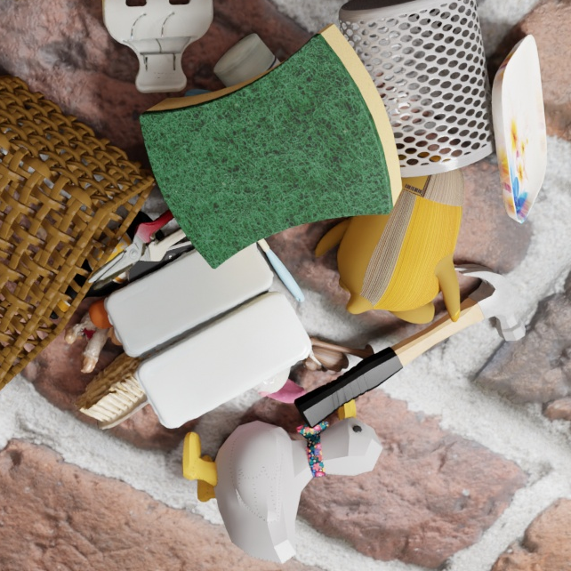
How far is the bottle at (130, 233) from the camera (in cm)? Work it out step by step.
Edges: (64, 303), (171, 213)
Real size across the line of sight ≈ 18.0 cm
Size in pixels = √((171 - 64)² + (303 - 213)²) = 140 px
Focal length ≈ 820 px
Depth = focal length · real size / size in pixels = 820 · 18.0 / 140 = 105.4 cm
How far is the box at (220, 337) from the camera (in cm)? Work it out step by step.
Edges: (136, 380), (291, 303)
Real size across the line of sight ≈ 21.0 cm
Size in pixels = √((291 - 136)² + (380 - 303)²) = 173 px
Depth = focal length · real size / size in pixels = 820 · 21.0 / 173 = 99.5 cm
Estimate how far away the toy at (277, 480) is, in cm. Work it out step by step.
Edges: (184, 477), (379, 441)
Real size across the line of sight ≈ 27.2 cm
Size in pixels = √((379 - 184)² + (477 - 441)²) = 198 px
Depth = focal length · real size / size in pixels = 820 · 27.2 / 198 = 112.6 cm
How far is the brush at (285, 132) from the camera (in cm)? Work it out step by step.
Edges: (168, 206), (385, 107)
Real size across the line of sight ≈ 26.1 cm
Size in pixels = √((385 - 168)² + (206 - 107)²) = 239 px
Depth = focal length · real size / size in pixels = 820 · 26.1 / 239 = 89.5 cm
